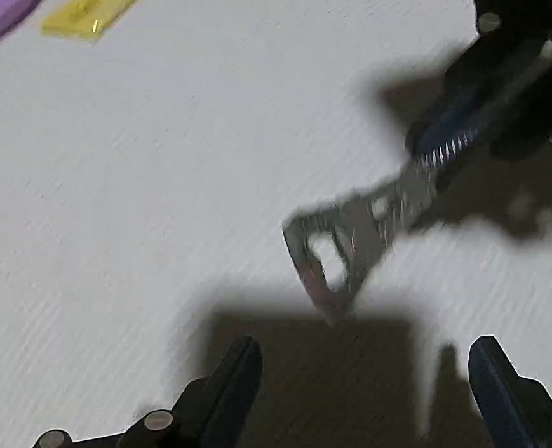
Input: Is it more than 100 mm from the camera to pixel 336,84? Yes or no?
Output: Yes
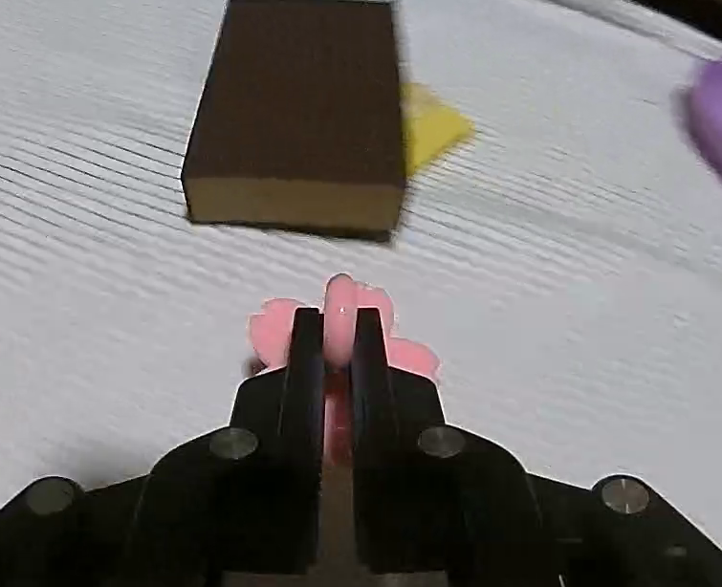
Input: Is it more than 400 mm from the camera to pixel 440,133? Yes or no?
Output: No
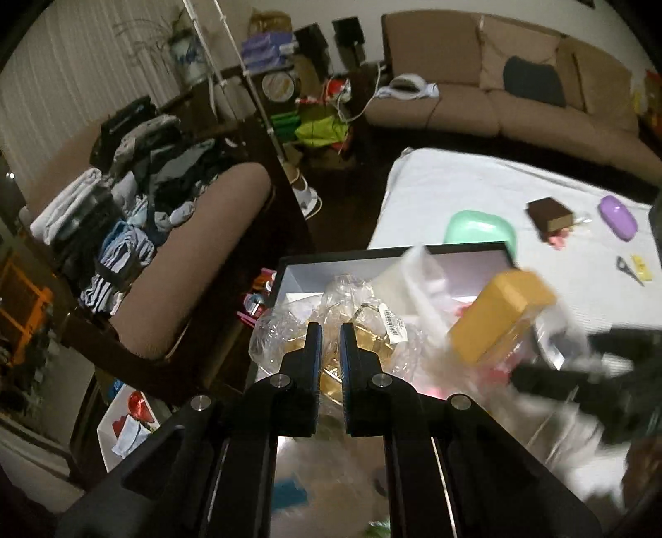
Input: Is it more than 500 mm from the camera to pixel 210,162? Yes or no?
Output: Yes
